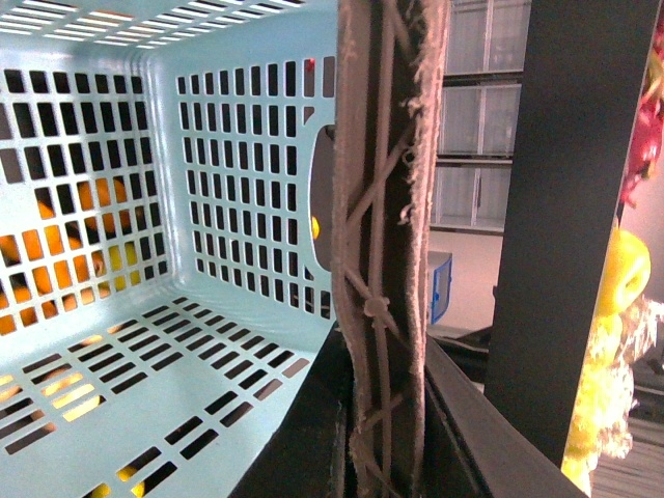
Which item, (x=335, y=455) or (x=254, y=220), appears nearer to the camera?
(x=335, y=455)

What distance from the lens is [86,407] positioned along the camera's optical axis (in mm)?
259

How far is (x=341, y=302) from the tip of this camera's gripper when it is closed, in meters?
0.03

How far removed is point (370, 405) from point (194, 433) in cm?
22.6

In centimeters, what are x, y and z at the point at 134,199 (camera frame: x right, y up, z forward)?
(-17.4, 3.4, 33.7)

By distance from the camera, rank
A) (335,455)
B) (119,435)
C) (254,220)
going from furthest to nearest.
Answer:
(254,220), (119,435), (335,455)

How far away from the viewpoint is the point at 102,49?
0.29m

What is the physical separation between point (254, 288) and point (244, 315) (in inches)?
0.99

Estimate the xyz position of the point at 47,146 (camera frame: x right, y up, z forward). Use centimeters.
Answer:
(-20.5, 6.4, 27.5)

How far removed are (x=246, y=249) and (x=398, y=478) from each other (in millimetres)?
289

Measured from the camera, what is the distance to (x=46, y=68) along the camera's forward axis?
0.27m

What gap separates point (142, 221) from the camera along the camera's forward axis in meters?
0.35

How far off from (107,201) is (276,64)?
0.17 metres

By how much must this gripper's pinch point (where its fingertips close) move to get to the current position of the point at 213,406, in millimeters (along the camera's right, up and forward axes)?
(-96, -91, 167)

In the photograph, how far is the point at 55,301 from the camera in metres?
0.30

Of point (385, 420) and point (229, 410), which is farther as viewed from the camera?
point (229, 410)

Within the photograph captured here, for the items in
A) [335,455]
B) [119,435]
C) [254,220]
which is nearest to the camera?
[335,455]

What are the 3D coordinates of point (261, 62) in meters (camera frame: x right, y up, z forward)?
(-0.054, 0.120, 0.276)

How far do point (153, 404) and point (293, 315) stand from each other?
0.12m

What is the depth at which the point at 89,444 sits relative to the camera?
0.774ft

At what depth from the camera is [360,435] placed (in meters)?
0.07

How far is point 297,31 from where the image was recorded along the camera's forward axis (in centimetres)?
25.3

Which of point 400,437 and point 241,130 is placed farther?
point 241,130

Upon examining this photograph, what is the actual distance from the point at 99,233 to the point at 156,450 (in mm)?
174

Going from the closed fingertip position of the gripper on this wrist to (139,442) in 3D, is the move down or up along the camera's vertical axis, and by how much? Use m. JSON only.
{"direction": "down", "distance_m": 0.104}

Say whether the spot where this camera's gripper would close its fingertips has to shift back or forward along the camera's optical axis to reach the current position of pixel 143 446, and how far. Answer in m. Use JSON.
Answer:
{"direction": "forward", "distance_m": 0.137}

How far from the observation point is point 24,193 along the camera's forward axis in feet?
0.88
